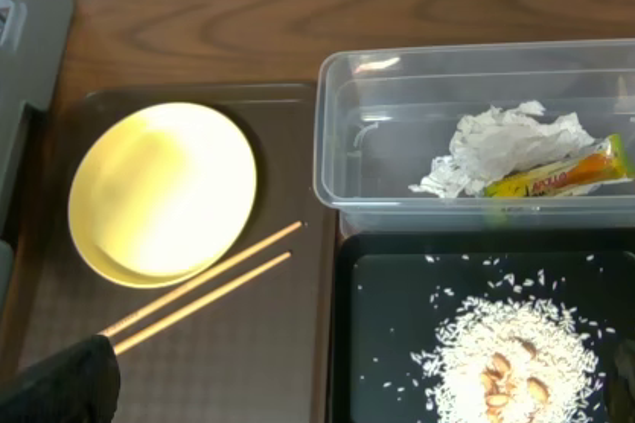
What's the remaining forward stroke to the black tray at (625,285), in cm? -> Around 27.3 cm forward.
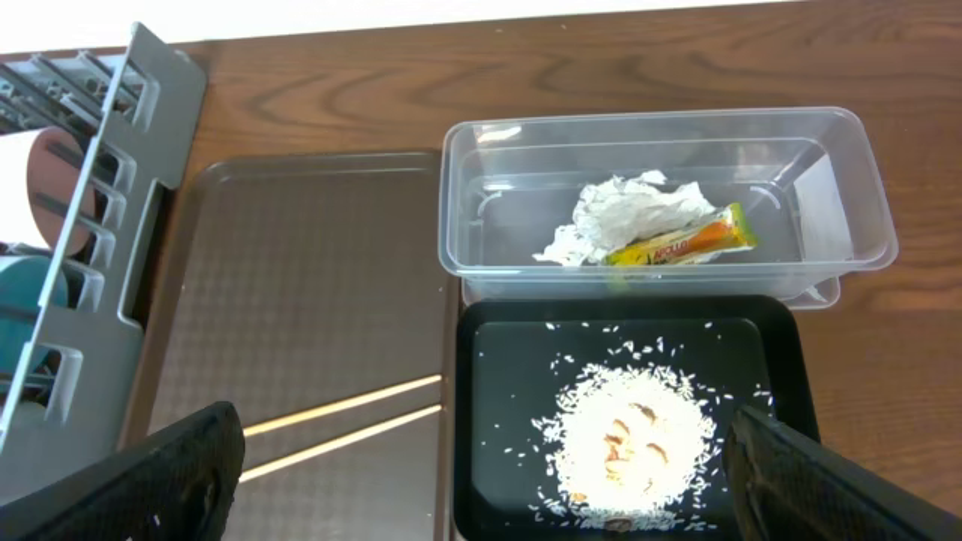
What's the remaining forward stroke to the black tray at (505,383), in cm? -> Around 27.1 cm forward.
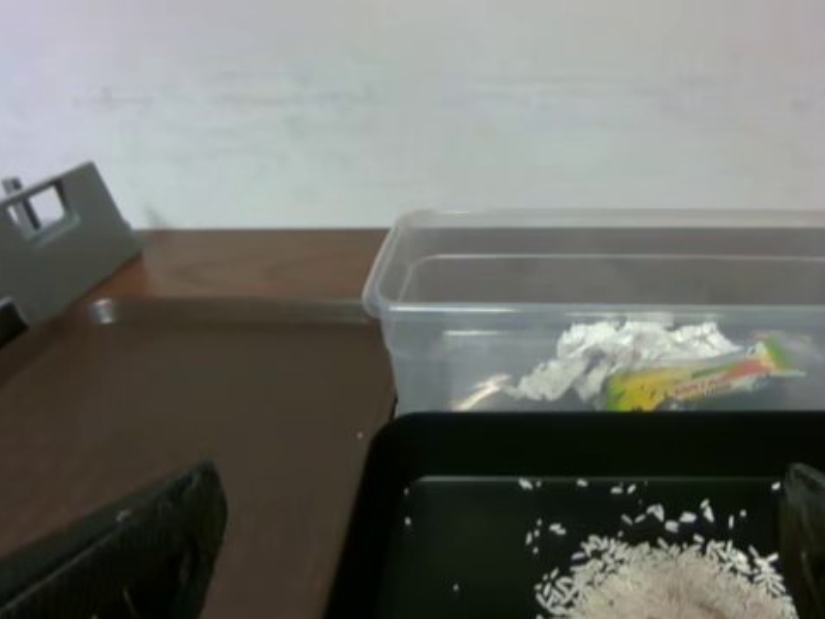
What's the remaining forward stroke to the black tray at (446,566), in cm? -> Around 11.7 cm forward.
